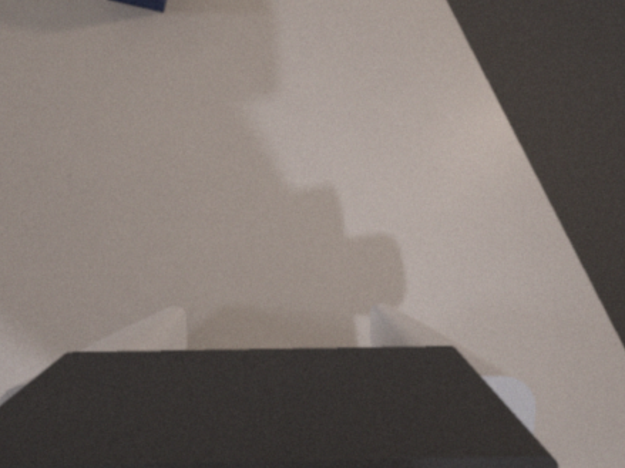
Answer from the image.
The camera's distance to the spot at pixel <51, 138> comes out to 0.16 meters.
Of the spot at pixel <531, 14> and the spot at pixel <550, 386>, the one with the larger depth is the spot at pixel <531, 14>.
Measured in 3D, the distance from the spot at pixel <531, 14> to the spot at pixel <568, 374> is 2.07 meters.
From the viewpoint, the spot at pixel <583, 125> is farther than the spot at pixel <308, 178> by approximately 1.25 meters.
